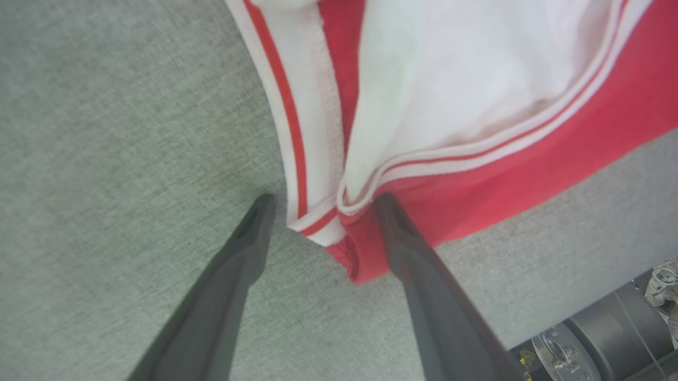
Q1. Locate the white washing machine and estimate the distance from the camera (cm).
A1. No white washing machine in view.

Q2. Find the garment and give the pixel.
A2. <476, 175>

